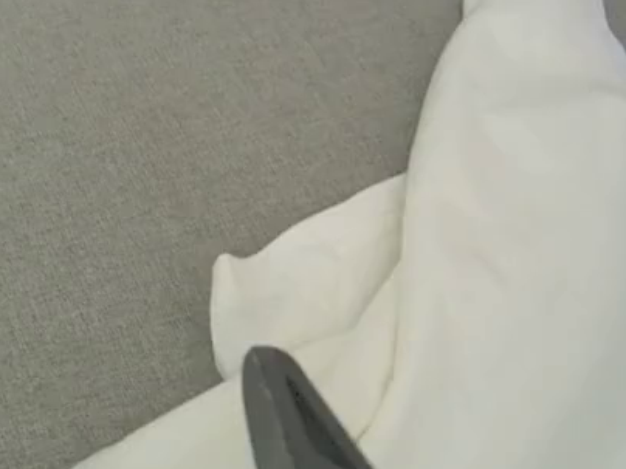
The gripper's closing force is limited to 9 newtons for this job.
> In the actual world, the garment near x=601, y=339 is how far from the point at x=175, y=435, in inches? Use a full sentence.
In the real scene, the garment near x=601, y=339 and the point at x=175, y=435 are separated by 5.6 inches, point to point.
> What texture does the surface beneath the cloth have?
It has a fine woven texture, like fabric.
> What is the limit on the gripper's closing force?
The closing force is limited to 9 newtons.
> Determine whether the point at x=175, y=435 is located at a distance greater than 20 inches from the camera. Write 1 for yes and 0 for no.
0
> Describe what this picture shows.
A loosely folded white cloth lies on a grey woven surface, with a dark gripper finger reaching in from the bottom edge.
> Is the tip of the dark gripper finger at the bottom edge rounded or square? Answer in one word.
Rounded
